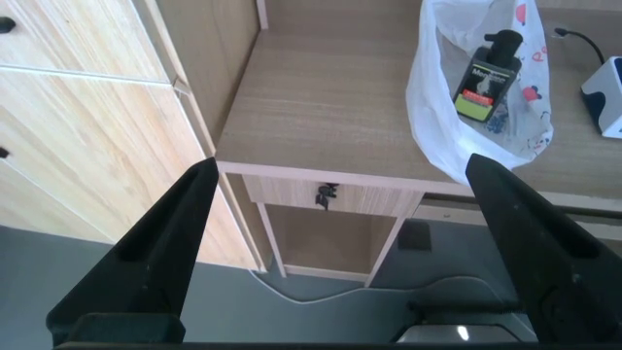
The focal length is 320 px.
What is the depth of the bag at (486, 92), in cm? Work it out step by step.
Actual span ≈ 20.1 cm
Edges: (406, 92), (548, 92)
Span in the image = 548 − 406 = 142 px
Depth = focal length × actual span ÷ span in the image = 320 × 20.1 ÷ 142 = 45.3 cm
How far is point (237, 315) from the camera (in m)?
1.040
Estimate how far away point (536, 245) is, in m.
0.089
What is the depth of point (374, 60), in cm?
59.1
